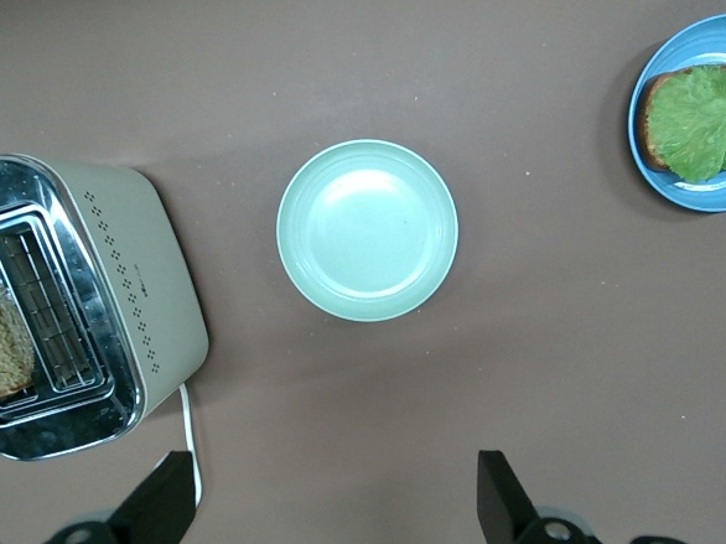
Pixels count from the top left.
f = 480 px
Input: Which one is more distant from the lens: pixel (642, 414) or the green lettuce leaf at pixel (711, 114)?
Output: pixel (642, 414)
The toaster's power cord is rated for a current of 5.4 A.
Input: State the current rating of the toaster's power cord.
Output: The toaster's power cord is rated for 5.4 A.
Input: From where this photo was taken, how far away is the mint-green plate at pixel (367, 229)? Round it.
Output: 21 inches
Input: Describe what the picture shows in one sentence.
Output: Seen from above, a toaster holding bread, an empty mint-green plate and a blue plate with lettuce on bread sit on a grey-brown surface, with two dark gripper fingers at the bottom edge.
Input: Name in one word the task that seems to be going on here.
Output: Cooking
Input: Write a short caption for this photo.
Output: Toaster and plates on a tabletop
